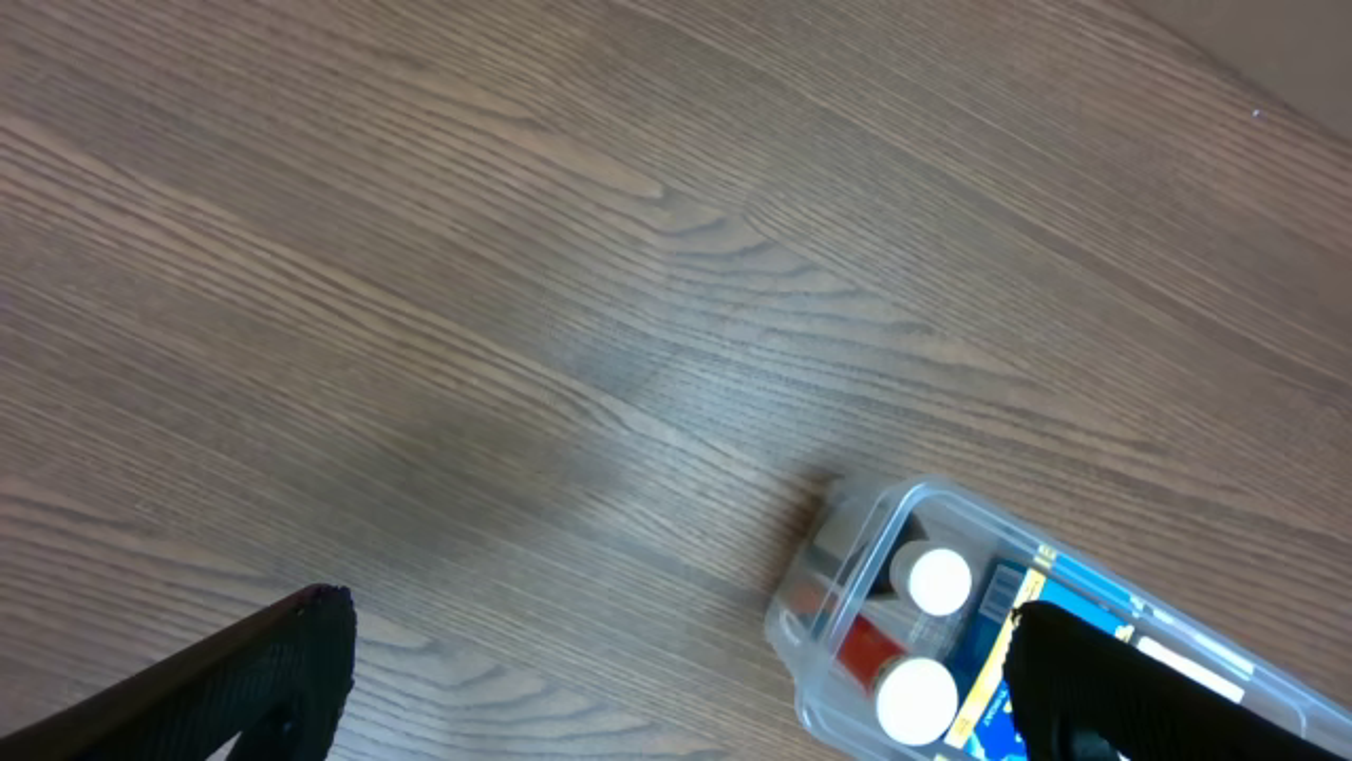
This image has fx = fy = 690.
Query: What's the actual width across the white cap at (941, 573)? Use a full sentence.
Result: Measured across, the white cap at (941, 573) comes to 2.8 cm.
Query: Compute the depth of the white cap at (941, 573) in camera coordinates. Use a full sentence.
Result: The white cap at (941, 573) lies at roughly 30.0 cm from the camera.
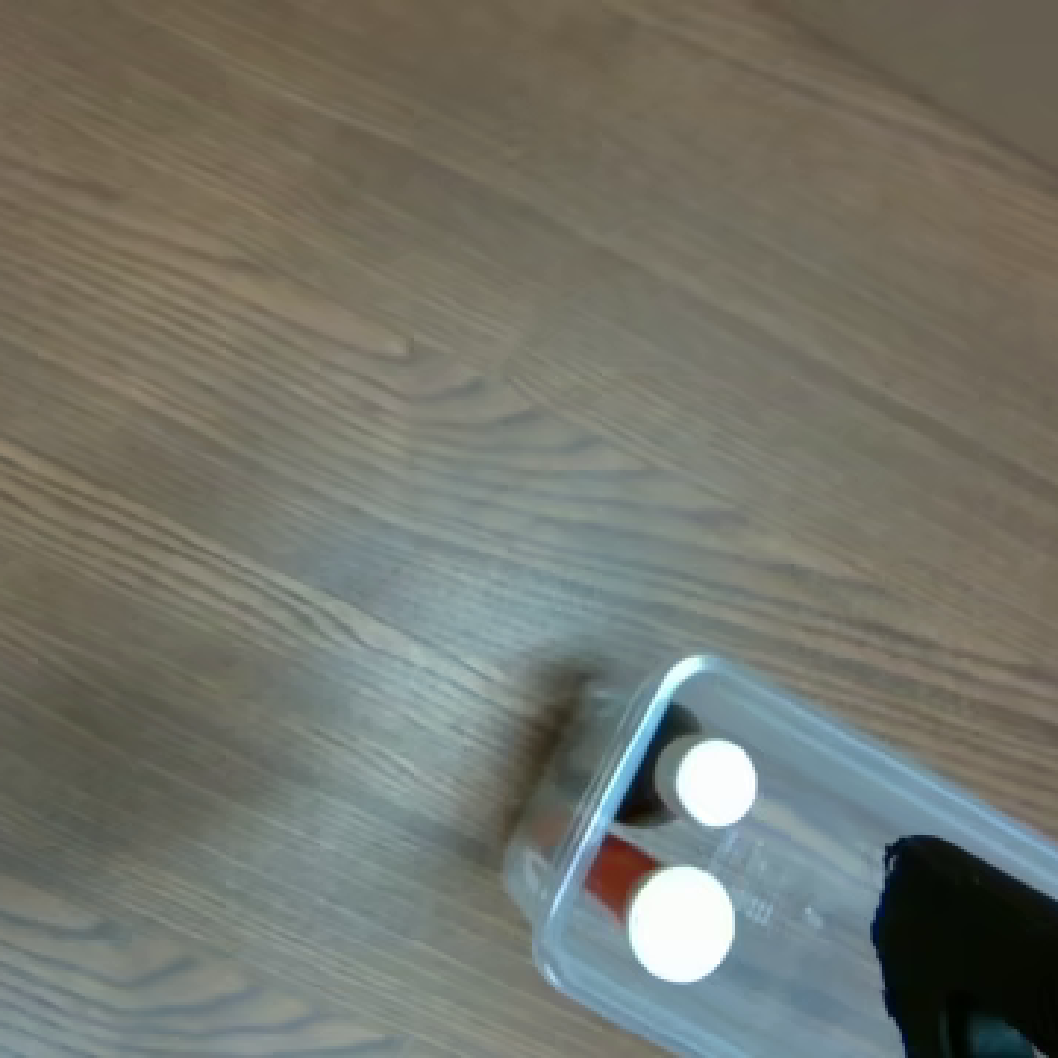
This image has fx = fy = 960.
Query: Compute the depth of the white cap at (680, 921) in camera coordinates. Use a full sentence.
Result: The white cap at (680, 921) lies at roughly 29.2 cm from the camera.
